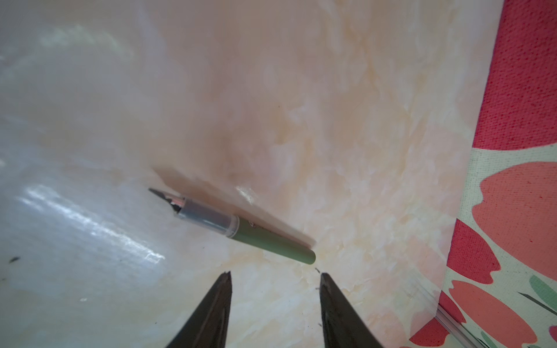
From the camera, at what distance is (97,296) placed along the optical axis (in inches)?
3.92

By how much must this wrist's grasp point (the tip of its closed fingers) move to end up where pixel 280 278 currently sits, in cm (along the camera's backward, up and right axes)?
(-6.5, -3.2, 0.6)

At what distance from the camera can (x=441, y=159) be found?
18.2cm

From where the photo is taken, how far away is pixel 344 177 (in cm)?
13.7

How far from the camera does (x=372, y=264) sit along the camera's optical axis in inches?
8.67

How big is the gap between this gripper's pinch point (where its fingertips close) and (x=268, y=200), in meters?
0.041

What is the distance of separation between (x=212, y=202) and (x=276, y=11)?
3.39 inches

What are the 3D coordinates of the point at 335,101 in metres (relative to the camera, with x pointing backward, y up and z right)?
(-0.107, 0.035, 0.034)

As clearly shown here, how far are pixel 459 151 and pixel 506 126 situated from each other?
6.2 cm

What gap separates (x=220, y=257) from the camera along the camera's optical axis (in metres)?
0.122

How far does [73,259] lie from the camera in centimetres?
8.7

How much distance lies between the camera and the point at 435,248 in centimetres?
28.6

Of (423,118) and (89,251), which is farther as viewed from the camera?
(423,118)

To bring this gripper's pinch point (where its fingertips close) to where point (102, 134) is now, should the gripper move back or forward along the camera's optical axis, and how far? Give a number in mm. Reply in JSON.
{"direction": "back", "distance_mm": 22}

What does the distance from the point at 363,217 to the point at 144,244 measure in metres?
0.160

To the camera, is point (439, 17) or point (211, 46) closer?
point (211, 46)

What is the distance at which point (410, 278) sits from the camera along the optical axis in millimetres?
303

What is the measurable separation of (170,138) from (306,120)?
0.066 m

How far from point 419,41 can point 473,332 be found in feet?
2.528

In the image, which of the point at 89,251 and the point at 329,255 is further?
the point at 329,255

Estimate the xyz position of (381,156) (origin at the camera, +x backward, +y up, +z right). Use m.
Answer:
(-0.143, 0.009, 0.078)

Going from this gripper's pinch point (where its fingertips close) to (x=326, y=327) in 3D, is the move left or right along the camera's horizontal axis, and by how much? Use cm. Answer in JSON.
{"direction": "right", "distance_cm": 2.3}

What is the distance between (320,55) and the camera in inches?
3.63

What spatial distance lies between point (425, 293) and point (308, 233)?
0.410 m

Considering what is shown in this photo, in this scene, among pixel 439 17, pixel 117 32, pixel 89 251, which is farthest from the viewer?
pixel 439 17

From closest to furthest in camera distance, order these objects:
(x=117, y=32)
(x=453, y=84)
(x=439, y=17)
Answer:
(x=117, y=32)
(x=439, y=17)
(x=453, y=84)

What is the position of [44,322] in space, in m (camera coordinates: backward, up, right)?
(-0.094, -0.069, -0.111)
